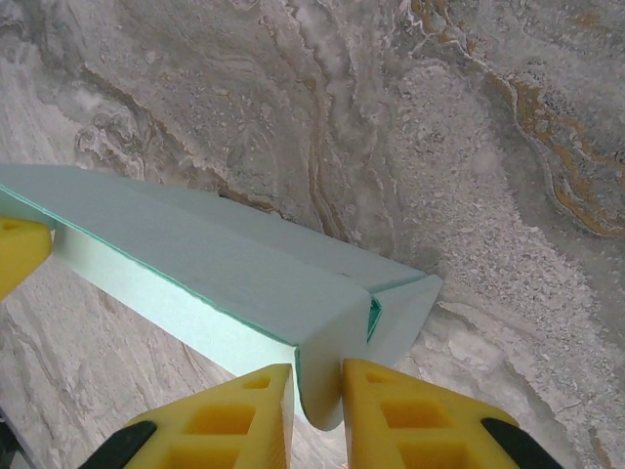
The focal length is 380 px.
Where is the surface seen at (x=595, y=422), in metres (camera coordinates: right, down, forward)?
(0.121, 0.081, 0.163)

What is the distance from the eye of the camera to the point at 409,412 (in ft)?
0.237

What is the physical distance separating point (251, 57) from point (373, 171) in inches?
4.75

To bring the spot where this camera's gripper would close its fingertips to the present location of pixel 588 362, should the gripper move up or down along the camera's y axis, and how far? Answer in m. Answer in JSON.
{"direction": "down", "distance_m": 0.021}

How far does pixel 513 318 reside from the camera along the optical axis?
0.587 feet

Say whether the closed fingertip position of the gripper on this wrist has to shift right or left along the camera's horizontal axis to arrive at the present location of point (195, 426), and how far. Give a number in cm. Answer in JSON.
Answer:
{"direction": "left", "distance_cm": 2.2}

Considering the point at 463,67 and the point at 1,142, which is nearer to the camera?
the point at 463,67

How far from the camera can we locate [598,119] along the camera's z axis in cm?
16.8

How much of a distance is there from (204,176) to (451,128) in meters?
0.166

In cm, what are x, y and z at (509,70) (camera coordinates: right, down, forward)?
(9.6, -8.0, 18.5)

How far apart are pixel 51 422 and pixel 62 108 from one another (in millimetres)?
285

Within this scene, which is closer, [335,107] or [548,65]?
[548,65]

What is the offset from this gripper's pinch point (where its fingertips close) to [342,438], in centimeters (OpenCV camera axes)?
(1.5, 7.9, 12.1)

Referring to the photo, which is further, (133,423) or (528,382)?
(528,382)

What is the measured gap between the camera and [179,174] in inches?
11.03

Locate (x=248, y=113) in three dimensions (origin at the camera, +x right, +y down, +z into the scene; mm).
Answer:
(-44, -81, 254)

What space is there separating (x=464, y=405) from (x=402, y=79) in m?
0.184

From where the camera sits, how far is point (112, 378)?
303 millimetres

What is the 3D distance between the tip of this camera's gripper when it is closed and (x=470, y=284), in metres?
0.122

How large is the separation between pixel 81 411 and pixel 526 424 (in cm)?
33.3

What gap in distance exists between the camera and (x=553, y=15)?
0.583 feet

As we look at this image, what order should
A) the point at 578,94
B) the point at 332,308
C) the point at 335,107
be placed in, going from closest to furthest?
the point at 332,308 → the point at 578,94 → the point at 335,107

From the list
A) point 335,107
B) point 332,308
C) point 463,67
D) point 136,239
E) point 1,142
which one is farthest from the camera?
point 1,142

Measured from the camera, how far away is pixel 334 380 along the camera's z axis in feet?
0.325

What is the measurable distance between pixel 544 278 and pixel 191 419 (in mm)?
167

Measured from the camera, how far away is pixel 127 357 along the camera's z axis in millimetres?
296

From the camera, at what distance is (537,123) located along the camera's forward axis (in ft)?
0.585
